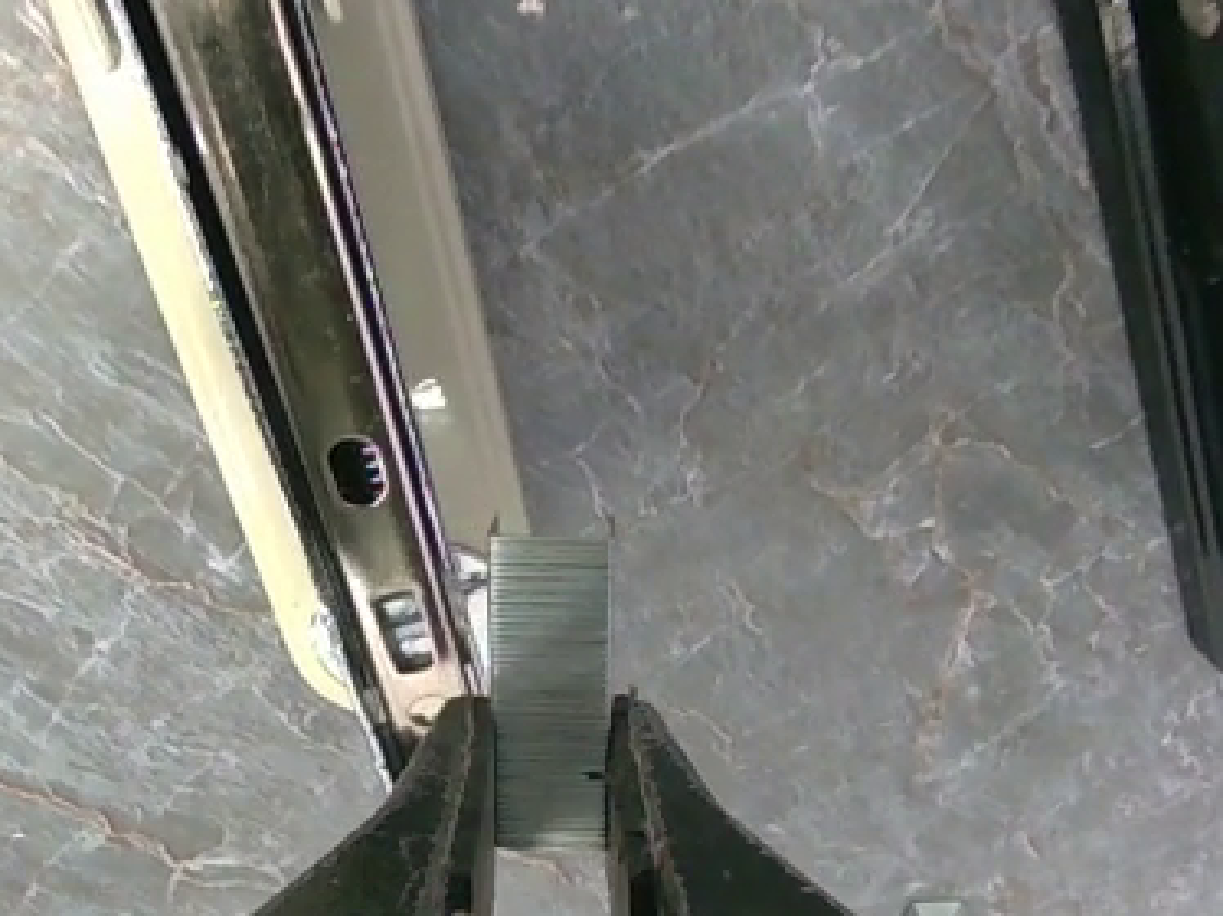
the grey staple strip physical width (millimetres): 12
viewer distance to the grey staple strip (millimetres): 126
